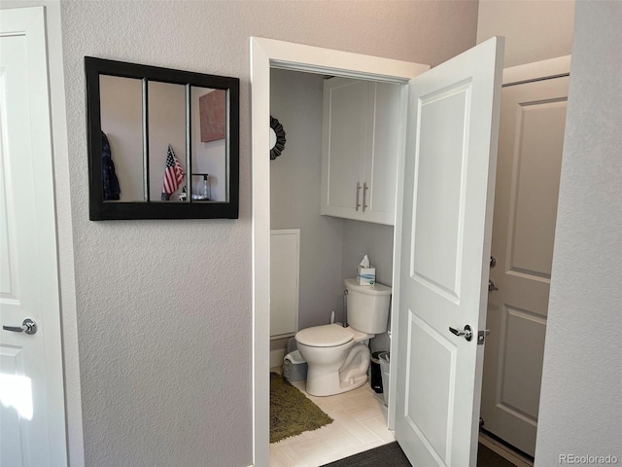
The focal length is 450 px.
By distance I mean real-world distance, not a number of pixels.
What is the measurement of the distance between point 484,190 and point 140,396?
5.18 feet

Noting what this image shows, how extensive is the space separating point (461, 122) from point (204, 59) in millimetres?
1052

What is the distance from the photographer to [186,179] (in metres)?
1.78

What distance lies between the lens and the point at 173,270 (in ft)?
6.03

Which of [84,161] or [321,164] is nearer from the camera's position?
[84,161]

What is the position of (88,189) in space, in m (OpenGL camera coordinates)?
(-0.81, 0.16, -1.63)

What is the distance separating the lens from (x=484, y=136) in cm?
162

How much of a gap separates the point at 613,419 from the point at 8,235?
6.48ft

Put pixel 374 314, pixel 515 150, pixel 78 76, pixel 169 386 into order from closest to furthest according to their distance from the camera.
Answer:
pixel 78 76
pixel 169 386
pixel 515 150
pixel 374 314

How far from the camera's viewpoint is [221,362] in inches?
77.9

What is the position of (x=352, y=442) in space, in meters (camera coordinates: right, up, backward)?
(0.23, -1.16, -2.48)

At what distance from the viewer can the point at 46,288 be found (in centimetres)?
166

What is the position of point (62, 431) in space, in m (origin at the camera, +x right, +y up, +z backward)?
(-0.96, -0.76, -1.72)

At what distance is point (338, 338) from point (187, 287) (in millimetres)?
1390

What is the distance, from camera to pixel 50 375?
1709 millimetres

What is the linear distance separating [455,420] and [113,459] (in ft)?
4.56

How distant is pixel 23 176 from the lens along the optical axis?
1.62 m

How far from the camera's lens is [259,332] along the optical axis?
203 centimetres

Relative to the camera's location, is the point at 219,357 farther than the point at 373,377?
No

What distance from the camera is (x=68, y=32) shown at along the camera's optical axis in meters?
1.57

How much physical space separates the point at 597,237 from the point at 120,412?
1767 millimetres

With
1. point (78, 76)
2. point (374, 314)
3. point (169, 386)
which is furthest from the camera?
point (374, 314)

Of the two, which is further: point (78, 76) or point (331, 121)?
point (331, 121)
